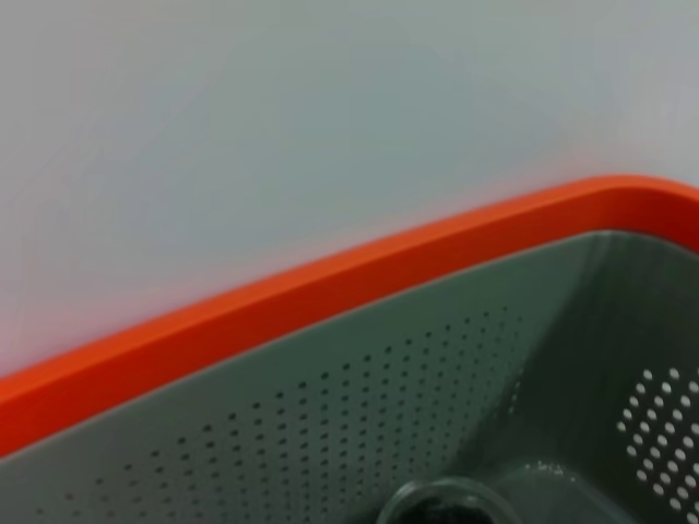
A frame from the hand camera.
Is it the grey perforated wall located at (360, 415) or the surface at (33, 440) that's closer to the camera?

the surface at (33, 440)

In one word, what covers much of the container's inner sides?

Holes

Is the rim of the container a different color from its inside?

Yes, the rim is orange-red while the inside is grey.

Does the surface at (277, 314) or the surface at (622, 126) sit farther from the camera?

the surface at (622, 126)

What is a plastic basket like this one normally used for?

It is normally used for storing or carrying things.

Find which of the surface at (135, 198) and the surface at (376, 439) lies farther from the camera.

the surface at (376, 439)

